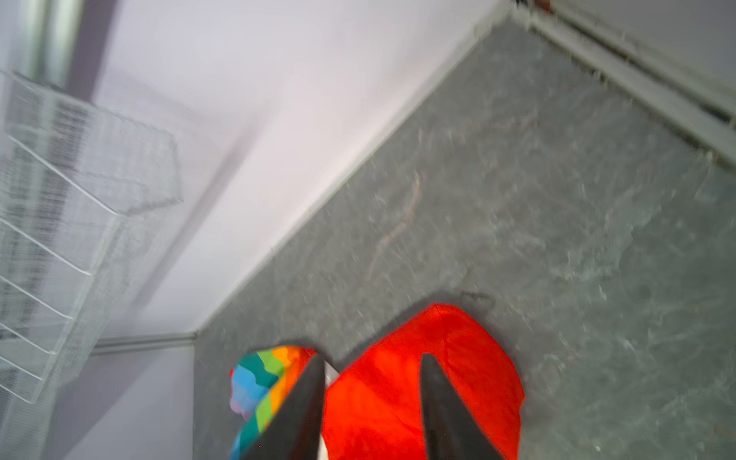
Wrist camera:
Of the two, the spot at (482,70) and the spot at (631,309), the one nearest the camera is the spot at (631,309).
The depth of the spot at (99,388) exceeds that of the spot at (411,404) by 380 millimetres.
In terms of distance to the camera, between the spot at (147,358) and the spot at (353,342) the larger belongs to the spot at (147,358).
In camera coordinates, the spot at (454,177) has a depth of 365 millimetres.
The spot at (411,404) and the spot at (482,70) are 427 millimetres apart.
